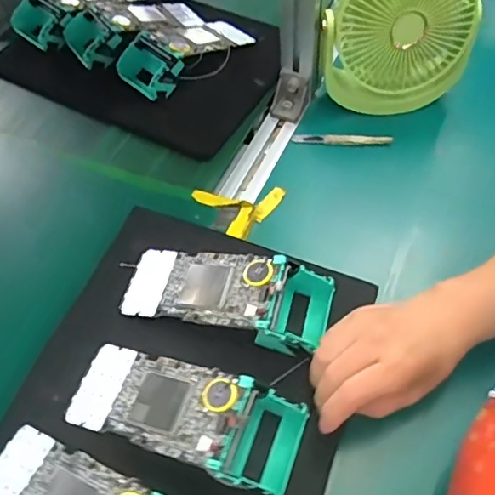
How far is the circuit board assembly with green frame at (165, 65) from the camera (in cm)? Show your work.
Endpoints: (126, 84), (226, 22)
Physical span ≈ 14.5 cm
Span in the image = √((226 - 126)² + (84 - 22)²) = 118 px
Focal length ≈ 530 px
Distance = focal length × physical span / span in the image = 530 × 14.5 / 118 = 65.1 cm
